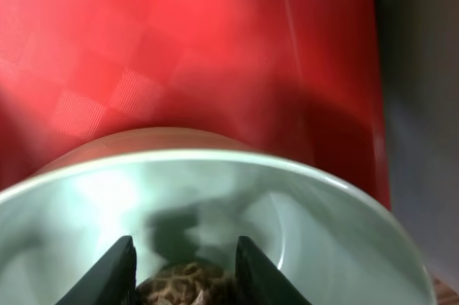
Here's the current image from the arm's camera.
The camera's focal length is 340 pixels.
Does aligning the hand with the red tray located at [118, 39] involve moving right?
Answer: No
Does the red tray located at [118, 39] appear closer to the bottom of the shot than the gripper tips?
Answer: No
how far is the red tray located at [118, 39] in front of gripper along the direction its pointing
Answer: 19 millimeters
